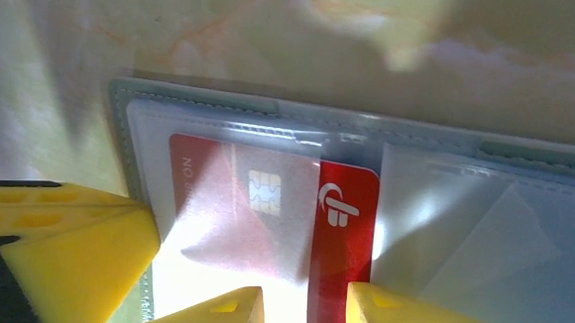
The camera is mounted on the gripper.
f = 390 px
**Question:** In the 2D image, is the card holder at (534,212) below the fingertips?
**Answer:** No

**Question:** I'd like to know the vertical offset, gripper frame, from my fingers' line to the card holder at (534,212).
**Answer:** Up 3.3 cm

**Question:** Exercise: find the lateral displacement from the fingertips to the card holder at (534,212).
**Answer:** Right 4.1 cm

